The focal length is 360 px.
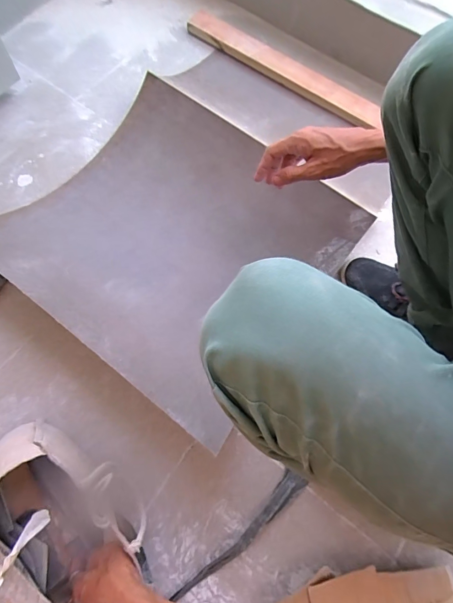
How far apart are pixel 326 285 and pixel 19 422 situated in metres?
0.50

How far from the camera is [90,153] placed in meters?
0.67

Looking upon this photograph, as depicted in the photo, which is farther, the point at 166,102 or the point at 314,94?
the point at 314,94

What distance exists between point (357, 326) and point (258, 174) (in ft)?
1.09

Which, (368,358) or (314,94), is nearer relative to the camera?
(368,358)

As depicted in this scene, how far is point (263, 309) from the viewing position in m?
0.22

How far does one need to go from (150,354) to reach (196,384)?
0.07 m

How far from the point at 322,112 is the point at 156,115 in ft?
1.10

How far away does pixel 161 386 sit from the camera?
459mm

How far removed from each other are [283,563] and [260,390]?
40.4 centimetres

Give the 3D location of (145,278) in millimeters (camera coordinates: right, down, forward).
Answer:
(-135, -38, 584)

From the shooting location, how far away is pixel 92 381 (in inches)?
21.69

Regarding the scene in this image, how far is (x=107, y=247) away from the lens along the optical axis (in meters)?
0.59

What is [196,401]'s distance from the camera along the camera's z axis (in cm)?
46.8

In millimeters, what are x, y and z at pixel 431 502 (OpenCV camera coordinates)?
(129, 127, 244)

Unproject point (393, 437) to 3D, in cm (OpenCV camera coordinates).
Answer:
(10.0, 8.1, 22.7)

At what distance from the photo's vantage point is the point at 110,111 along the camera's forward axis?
0.71 m

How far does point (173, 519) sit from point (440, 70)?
56.7 cm

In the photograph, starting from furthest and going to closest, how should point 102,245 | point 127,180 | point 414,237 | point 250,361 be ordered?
1. point 127,180
2. point 102,245
3. point 414,237
4. point 250,361

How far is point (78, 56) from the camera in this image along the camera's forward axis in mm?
739

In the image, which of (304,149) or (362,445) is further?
(304,149)

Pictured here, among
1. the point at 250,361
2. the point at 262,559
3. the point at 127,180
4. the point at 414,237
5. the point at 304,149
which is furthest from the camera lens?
the point at 127,180

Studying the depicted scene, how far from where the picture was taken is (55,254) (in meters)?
0.55
